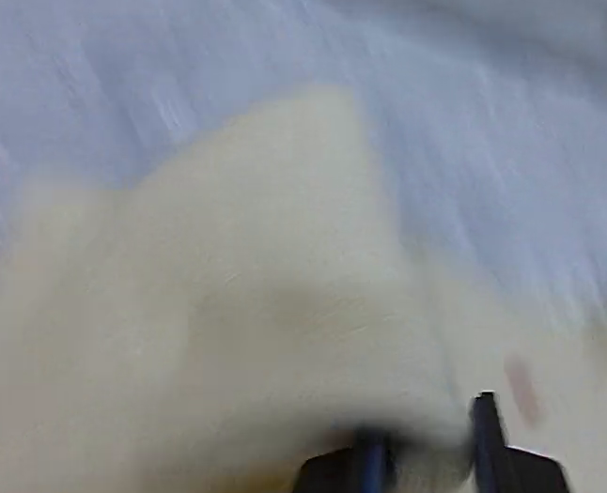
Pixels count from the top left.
camera depth of the spot at (287, 87) (inches) = 19.0
depth offset the spot at (569, 214) relative to the spot at (451, 289) (inches) = 4.1
measured depth of the spot at (31, 47) (inches) = 17.1
